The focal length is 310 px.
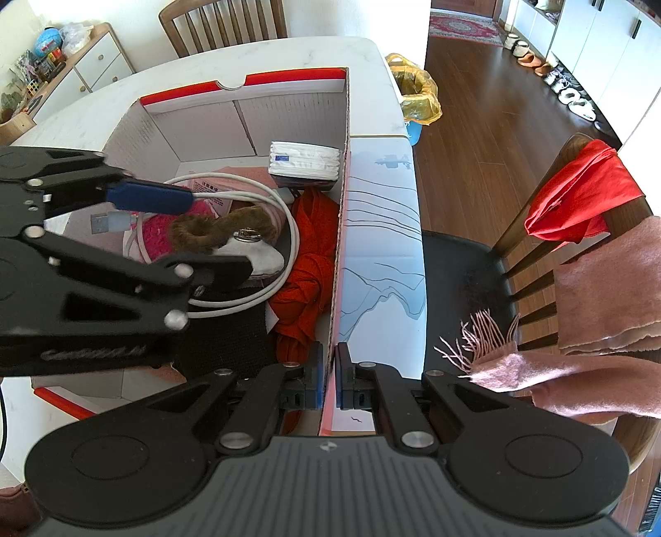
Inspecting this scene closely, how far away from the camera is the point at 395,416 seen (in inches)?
2.54

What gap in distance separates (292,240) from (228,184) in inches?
2.89

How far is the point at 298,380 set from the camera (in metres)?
0.09

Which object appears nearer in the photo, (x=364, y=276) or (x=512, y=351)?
(x=364, y=276)

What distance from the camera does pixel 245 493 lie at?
1.62 inches

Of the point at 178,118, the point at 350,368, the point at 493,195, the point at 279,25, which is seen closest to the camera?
the point at 350,368

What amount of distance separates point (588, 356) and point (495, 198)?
39.44 inches

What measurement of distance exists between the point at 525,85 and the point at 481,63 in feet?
1.10

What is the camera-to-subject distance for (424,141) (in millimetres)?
1270

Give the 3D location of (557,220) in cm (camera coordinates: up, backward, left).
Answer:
(8.3, -36.5, -34.4)

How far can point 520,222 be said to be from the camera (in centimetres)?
50.5

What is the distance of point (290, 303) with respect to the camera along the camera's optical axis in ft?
0.70

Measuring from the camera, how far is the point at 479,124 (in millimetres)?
1305

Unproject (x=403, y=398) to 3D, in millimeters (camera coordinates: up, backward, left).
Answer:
(-31, -73, -19)

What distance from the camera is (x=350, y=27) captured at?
953 mm

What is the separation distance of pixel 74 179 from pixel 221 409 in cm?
13.3

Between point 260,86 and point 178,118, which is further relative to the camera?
point 178,118

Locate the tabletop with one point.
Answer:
(74, 120)
